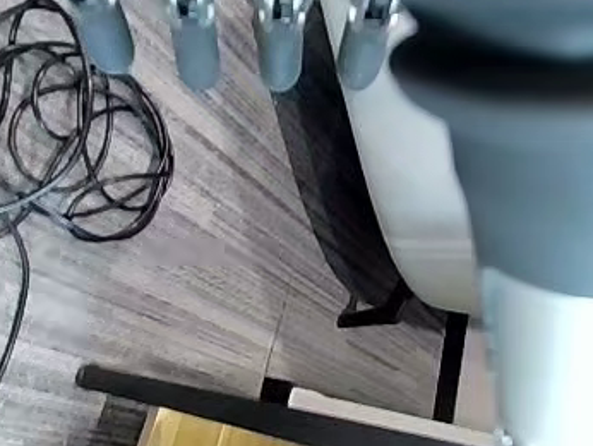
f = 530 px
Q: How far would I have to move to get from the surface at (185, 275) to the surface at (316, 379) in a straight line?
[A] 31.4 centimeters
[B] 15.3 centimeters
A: [A]
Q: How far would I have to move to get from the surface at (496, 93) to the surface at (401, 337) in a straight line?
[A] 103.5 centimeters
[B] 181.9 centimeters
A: [A]
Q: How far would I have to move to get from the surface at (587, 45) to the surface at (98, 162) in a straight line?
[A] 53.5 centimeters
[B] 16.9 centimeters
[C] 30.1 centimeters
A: [A]
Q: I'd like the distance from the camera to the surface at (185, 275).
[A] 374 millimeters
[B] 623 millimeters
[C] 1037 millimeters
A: [B]
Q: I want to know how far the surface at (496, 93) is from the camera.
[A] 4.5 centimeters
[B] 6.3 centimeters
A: [B]
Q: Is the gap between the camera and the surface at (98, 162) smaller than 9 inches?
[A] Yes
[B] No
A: [B]
